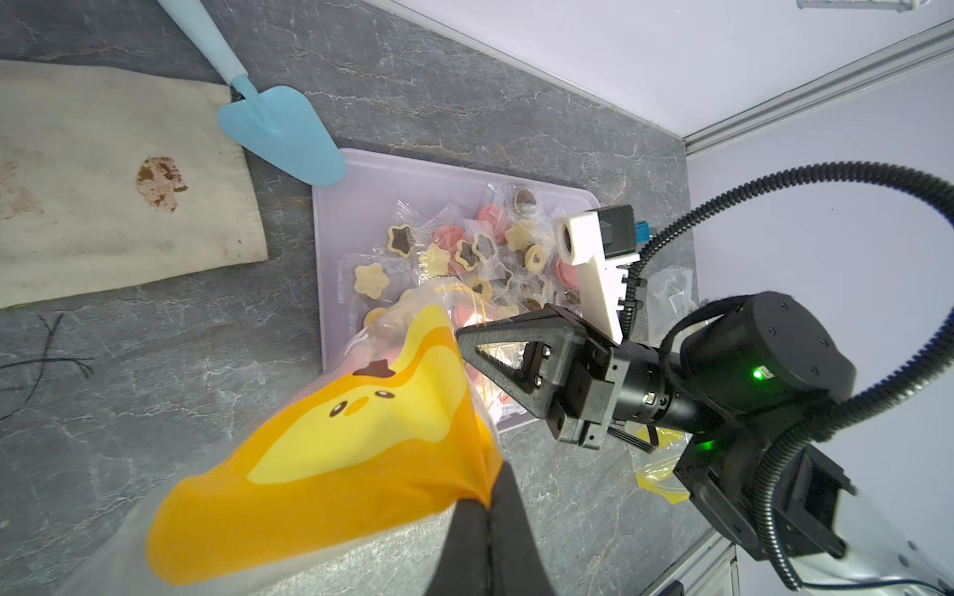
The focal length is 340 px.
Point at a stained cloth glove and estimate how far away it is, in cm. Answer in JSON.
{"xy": [103, 180], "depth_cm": 21.6}
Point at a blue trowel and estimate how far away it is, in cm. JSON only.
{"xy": [281, 131], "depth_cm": 27.3}
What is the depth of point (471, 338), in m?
0.23
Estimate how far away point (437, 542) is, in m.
0.33
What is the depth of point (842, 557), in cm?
18.2
